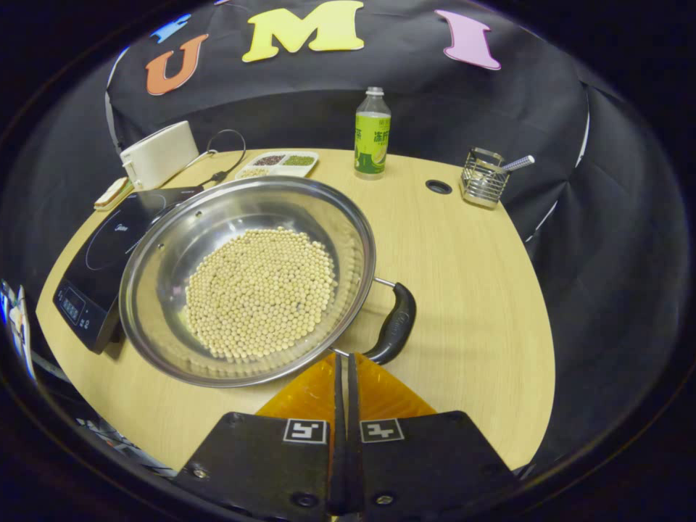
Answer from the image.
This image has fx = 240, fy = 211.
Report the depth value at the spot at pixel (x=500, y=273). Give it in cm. 28.6 centimeters
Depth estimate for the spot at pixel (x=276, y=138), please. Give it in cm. 61.7 centimeters
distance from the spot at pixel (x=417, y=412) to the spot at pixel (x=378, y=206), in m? 0.353 meters
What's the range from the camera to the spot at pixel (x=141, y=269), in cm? 20.1 centimeters
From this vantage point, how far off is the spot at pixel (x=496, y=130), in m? 0.493 meters
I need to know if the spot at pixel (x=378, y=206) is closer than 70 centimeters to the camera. Yes
